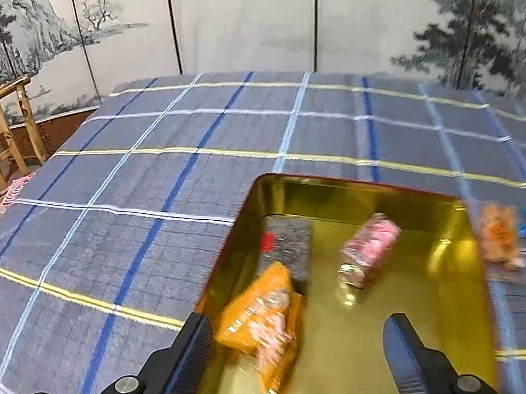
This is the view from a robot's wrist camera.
<question>In the camera's view, should the gripper head left or right to get from the dark packet near [288, 239] to the pink packet near [368, 249]?</question>
<answer>right</answer>
<question>If a flashlight at the pink packet near [368, 249] were aimed straight at the dark packet near [288, 239], which way across the photo would its beam point, right or left?</question>
<answer>left</answer>
